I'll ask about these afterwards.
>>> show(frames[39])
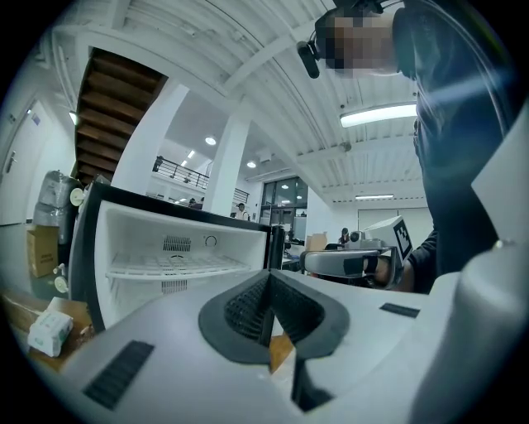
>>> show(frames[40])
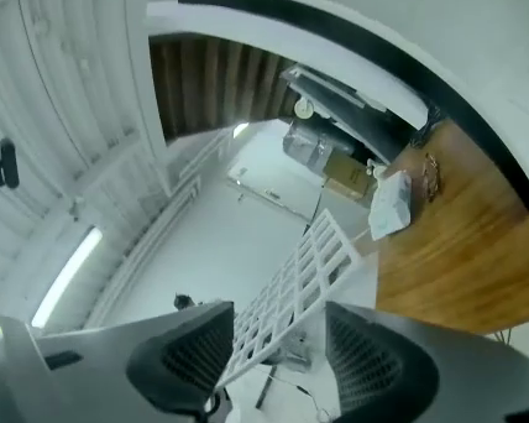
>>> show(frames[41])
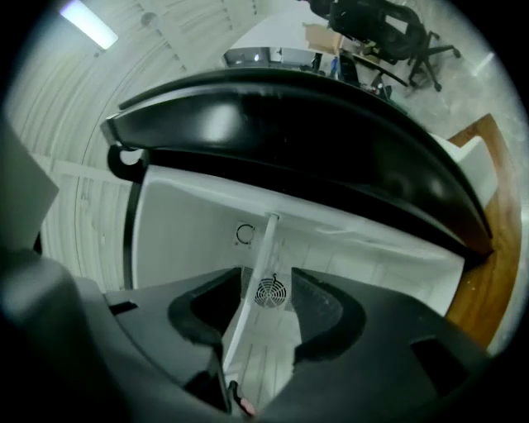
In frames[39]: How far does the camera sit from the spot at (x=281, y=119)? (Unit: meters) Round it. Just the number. 1.8
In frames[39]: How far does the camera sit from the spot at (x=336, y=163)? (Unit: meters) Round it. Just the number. 2.7
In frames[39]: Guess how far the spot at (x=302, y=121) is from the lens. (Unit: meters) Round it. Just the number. 1.7
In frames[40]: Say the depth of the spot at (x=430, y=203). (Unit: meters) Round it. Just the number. 0.3
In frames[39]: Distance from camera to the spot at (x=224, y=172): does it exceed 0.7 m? Yes
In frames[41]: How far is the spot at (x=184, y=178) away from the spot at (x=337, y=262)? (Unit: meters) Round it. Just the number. 0.3
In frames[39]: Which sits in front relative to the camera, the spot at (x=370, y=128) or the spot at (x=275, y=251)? spot at (x=275, y=251)
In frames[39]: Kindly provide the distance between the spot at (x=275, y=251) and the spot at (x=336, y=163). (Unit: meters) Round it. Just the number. 3.1
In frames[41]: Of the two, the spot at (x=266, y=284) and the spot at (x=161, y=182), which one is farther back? spot at (x=266, y=284)
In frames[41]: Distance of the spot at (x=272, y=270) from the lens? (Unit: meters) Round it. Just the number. 0.3
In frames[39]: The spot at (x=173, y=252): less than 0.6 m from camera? Yes
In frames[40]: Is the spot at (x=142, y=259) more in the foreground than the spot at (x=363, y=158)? No
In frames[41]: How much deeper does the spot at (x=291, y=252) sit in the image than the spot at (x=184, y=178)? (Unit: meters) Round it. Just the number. 0.2
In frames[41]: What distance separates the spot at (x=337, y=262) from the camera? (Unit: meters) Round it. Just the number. 0.3
